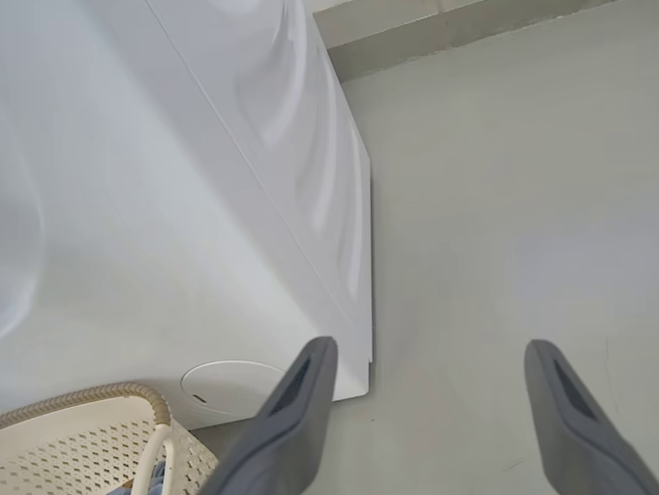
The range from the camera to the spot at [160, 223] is 0.31 meters.
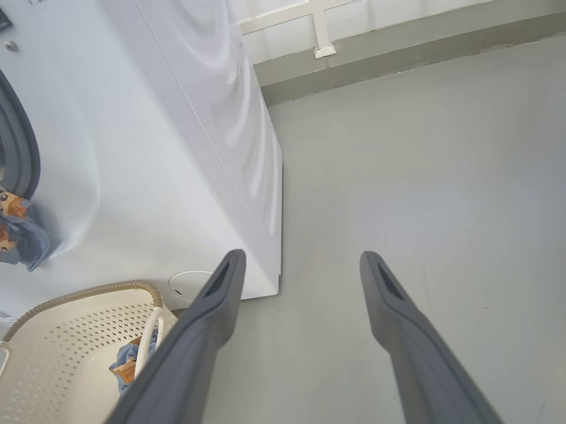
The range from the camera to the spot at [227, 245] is 0.37 meters.
